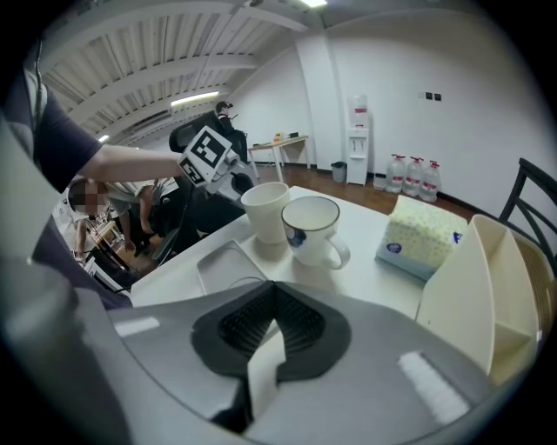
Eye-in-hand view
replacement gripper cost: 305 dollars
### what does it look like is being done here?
it looks like someone is using hand-held grippers to handle things on a white table.

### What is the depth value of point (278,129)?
It's roughly 2.77 meters from the lens.

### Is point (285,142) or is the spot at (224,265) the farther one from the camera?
That's point (285,142).

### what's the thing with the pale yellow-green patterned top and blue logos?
a pack of tissues

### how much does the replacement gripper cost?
the replacement gripper costs 305 dollars.

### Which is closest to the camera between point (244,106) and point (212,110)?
Closer: point (212,110)

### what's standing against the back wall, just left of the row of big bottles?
that's a white water dispenser.

